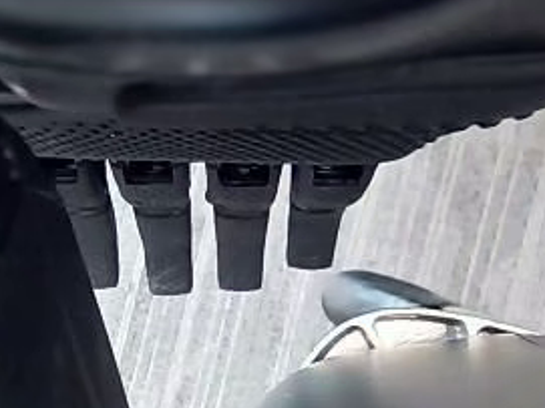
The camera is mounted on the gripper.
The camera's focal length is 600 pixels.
Q: how far between the surface at (171, 71) and the surface at (407, 258)
I need it in cm.
A: 54 centimeters.
Q: The surface at (208, 362) or the surface at (171, 71): which one is farther away from the camera?
A: The surface at (208, 362).
Q: So which is further, the surface at (401, 139) or the surface at (407, 258)?
A: The surface at (407, 258).
Q: What is the distance between the camera and the surface at (403, 141), in cm?
A: 9 centimeters.
Q: Distance, the surface at (208, 362) to the surface at (403, 141), in cm?
A: 50 centimeters.
Q: Give me the range from the camera to the surface at (53, 101). I need it in cm.
A: 7 centimeters.
Q: How far do you reckon the surface at (55, 264) is from the surface at (401, 139), in cm?
A: 5 centimeters.
